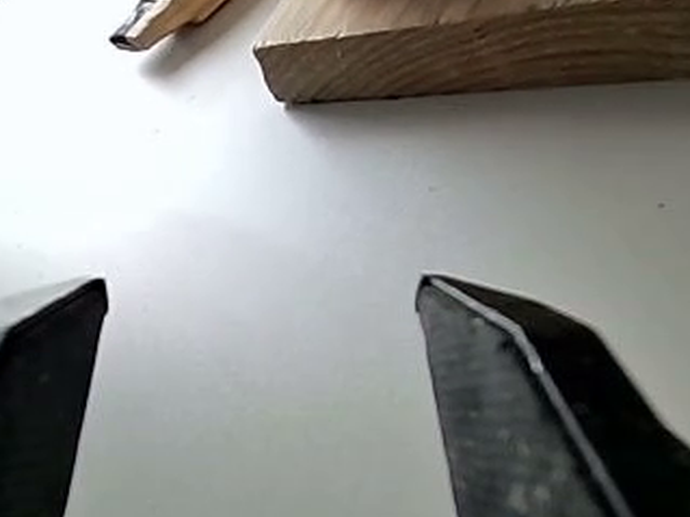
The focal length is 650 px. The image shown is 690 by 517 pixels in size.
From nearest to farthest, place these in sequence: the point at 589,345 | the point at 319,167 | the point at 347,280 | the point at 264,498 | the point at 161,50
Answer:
the point at 589,345, the point at 264,498, the point at 347,280, the point at 319,167, the point at 161,50

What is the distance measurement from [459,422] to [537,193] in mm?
84

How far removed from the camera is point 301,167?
0.677 ft

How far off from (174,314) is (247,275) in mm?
25

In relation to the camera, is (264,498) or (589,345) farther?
(264,498)

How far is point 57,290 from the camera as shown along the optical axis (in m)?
0.089

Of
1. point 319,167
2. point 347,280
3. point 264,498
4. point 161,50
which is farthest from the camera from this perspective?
point 161,50

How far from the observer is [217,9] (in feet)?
1.015

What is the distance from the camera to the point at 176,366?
0.176 metres

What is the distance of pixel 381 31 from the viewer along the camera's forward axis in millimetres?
186

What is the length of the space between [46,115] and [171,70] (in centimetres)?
8.3

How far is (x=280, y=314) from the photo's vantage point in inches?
6.77

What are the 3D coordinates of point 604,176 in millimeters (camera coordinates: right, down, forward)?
(57, -18, 155)

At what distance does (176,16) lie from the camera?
0.297 meters

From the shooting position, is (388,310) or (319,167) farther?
(319,167)

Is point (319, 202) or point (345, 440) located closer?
point (345, 440)

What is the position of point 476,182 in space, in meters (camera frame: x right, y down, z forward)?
(0.033, -0.019, 0.171)

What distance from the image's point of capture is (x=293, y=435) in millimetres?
148

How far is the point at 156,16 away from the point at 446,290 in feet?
0.827

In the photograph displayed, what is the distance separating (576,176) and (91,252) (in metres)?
0.161

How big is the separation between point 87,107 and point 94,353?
0.816ft

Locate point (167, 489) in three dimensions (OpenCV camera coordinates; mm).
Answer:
(-42, 55, 153)

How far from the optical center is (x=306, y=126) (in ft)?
0.716
